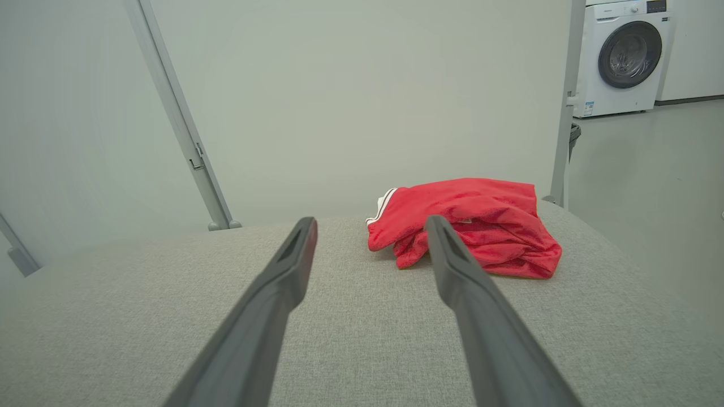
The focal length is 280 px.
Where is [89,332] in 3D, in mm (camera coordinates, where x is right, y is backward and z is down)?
(-330, -320, 157)

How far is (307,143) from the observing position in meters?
0.740

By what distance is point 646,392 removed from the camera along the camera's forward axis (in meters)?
0.189

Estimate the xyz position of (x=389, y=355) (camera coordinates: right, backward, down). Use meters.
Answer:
(0.024, -0.240, 0.133)

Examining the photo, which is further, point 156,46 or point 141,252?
point 156,46

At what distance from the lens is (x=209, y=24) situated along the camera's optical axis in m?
0.644

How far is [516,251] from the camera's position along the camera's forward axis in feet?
0.977

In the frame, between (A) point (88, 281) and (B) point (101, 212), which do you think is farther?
(B) point (101, 212)

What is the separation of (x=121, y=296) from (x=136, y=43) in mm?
653

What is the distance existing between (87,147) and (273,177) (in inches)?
22.44

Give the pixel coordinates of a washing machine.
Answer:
[621,57]

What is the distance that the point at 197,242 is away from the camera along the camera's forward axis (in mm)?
500

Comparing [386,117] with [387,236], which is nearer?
[387,236]

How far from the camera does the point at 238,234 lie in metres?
0.503

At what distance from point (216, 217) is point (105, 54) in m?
0.511

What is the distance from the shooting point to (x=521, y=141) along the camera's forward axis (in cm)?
66.6

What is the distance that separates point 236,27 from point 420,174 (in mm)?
568

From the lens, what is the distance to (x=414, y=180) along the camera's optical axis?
2.433 feet
